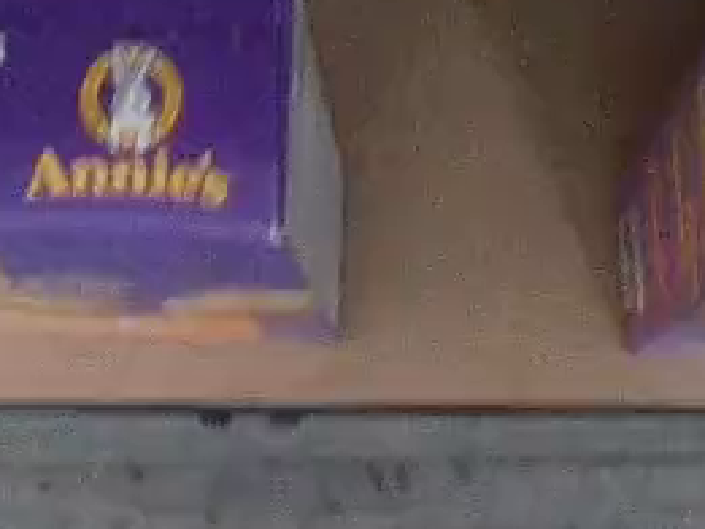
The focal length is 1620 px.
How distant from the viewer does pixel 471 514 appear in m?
0.510

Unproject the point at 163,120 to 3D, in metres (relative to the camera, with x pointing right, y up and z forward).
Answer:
(-0.029, 0.022, 0.254)

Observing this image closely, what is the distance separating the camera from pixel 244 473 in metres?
0.515

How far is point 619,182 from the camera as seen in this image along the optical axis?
45.3 cm

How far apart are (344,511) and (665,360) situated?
0.123 m

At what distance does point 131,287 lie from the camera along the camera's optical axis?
315 mm

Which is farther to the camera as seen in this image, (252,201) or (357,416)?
(357,416)

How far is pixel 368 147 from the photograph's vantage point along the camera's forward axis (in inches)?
17.94

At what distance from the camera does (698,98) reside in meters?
0.313

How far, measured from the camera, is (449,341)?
450mm

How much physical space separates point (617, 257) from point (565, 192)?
2.3 cm

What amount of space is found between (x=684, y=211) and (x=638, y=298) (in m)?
0.080

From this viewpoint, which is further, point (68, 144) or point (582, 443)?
point (582, 443)

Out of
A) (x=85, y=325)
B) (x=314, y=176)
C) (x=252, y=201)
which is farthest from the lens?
(x=85, y=325)

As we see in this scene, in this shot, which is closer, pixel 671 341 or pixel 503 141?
pixel 671 341

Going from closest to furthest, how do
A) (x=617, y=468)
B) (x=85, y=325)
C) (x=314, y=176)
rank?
(x=314, y=176)
(x=85, y=325)
(x=617, y=468)

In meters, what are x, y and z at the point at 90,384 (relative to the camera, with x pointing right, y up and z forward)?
(-0.073, -0.033, 0.453)

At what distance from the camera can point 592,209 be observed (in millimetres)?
452

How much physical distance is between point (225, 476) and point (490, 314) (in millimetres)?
115

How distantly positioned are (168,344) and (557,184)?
117 mm

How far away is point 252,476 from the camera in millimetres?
515

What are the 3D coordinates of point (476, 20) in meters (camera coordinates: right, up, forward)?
(0.035, 0.069, 0.460)

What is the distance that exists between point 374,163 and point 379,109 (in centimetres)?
1.5
